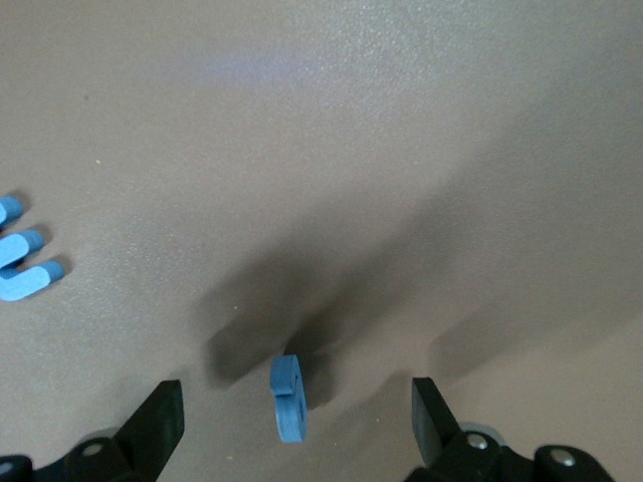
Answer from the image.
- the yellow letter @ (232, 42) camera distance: Not in view
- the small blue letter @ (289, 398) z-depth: 14 cm
